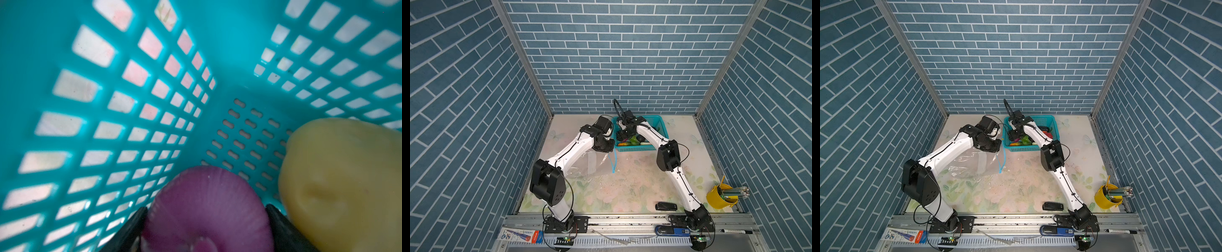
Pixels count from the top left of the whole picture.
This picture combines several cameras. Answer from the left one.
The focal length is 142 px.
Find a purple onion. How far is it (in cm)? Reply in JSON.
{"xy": [206, 196], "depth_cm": 7.2}
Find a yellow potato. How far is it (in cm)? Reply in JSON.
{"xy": [339, 185], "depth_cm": 6.5}
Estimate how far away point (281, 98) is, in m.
0.104
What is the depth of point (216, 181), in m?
0.077
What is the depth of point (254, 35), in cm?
7.2
